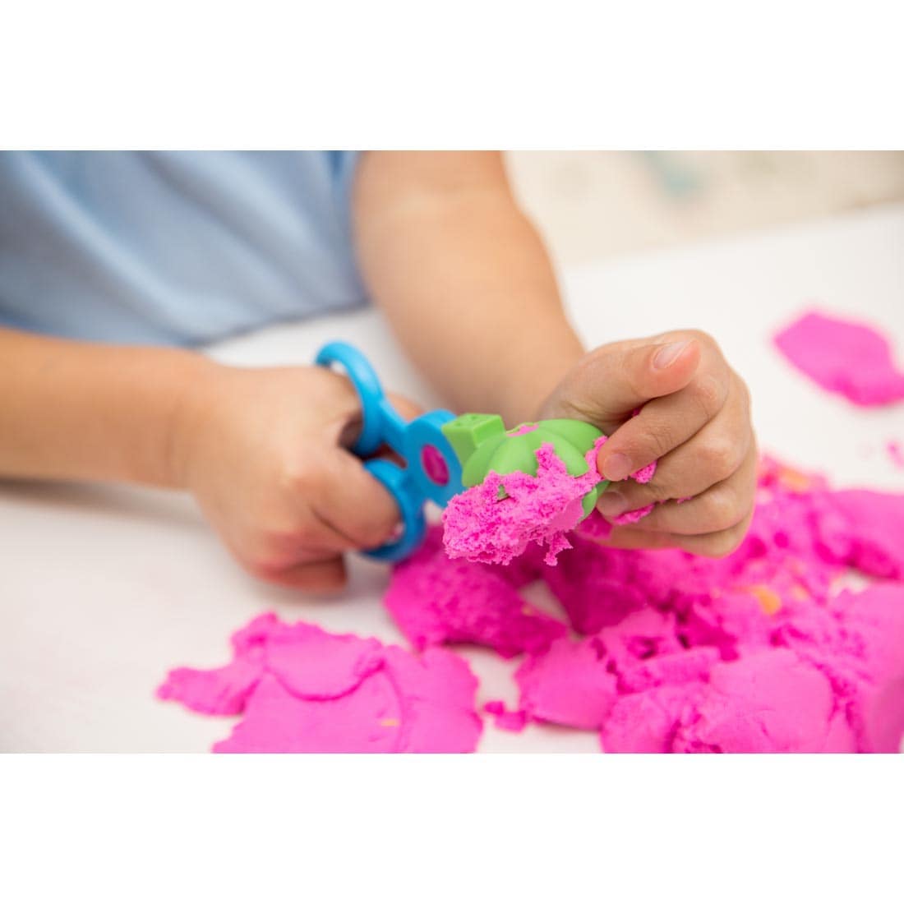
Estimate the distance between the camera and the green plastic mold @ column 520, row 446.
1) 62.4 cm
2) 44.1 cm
2
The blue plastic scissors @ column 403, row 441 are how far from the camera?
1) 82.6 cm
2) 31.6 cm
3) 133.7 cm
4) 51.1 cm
4
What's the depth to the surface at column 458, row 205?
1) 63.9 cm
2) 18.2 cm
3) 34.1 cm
1
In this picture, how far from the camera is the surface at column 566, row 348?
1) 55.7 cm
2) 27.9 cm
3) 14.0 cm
1
